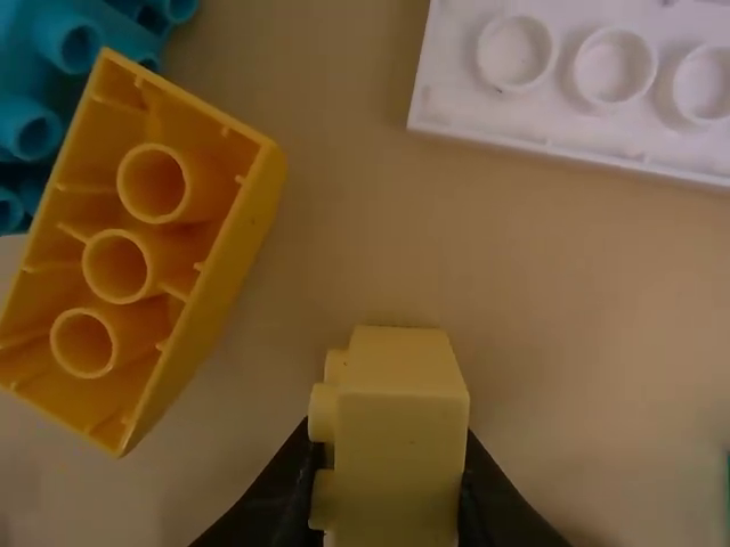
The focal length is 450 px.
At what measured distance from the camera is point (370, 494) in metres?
0.069

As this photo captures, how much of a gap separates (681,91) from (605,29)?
17 mm

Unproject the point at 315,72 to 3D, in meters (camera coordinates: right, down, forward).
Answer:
(-0.012, -0.042, 0.090)

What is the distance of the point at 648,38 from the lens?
73mm

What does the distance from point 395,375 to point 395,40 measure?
0.210 ft

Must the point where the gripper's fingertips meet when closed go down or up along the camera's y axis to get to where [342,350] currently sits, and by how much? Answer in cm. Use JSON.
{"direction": "up", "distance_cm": 1.9}

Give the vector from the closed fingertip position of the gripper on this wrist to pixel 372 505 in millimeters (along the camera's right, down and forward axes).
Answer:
(-1, 1, -26)

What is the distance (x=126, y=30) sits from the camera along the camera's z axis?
0.080 m

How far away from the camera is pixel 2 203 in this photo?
80 millimetres

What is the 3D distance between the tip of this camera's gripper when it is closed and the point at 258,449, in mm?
31

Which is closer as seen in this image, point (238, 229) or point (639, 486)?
point (238, 229)

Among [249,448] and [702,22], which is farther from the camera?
[249,448]

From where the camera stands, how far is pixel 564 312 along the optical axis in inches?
3.64

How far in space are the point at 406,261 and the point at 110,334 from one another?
0.058m

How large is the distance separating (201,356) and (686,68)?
0.105 meters

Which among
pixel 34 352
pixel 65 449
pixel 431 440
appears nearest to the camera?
pixel 431 440

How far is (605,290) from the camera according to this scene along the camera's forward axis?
9.1 cm

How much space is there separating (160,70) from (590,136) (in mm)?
87

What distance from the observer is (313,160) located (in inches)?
3.65

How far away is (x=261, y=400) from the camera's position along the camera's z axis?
0.104m

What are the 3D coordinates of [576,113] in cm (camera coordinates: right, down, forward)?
(3.5, -2.9, 7.8)

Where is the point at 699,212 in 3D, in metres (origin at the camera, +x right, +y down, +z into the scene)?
(0.063, -0.013, 0.086)

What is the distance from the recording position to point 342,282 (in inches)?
3.80

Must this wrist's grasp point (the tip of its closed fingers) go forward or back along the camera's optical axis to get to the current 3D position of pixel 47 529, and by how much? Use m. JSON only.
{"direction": "forward", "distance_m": 0.023}

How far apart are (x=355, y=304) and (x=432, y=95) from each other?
0.045 metres

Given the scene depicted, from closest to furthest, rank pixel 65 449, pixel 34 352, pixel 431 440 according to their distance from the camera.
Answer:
pixel 431 440
pixel 34 352
pixel 65 449
